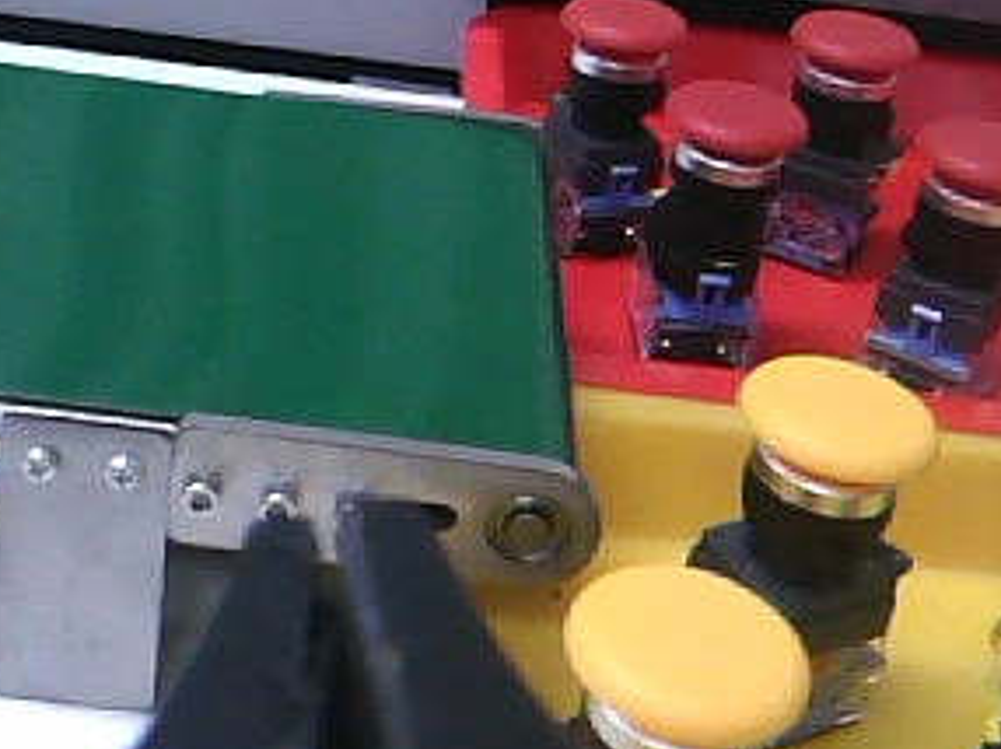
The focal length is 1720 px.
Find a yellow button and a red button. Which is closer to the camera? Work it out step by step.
Yellow button: pixel (673, 649), depth ~ 27.0 cm
Red button: pixel (736, 124), depth ~ 45.2 cm
Depths: 27.0 < 45.2
Closer: yellow button
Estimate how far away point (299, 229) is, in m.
0.40
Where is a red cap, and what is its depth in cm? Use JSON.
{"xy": [985, 159], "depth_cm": 44.4}
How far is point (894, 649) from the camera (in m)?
0.39
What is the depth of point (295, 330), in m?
0.36
